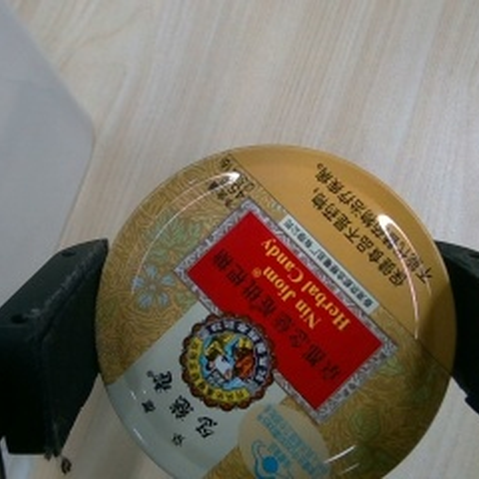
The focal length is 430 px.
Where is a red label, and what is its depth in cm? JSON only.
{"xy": [252, 276], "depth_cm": 8.0}
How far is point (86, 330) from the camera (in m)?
0.08
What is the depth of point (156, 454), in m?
0.08
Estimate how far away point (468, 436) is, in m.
0.17
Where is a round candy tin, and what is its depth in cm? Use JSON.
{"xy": [276, 326], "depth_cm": 7.9}
